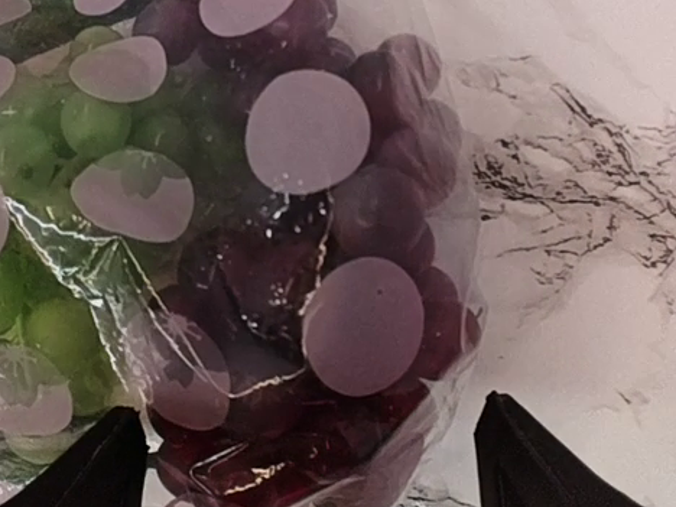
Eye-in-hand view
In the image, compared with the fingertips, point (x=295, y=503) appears lower.
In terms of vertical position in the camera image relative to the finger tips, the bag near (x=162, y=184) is further up.
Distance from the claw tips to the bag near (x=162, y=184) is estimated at 5.9 cm.
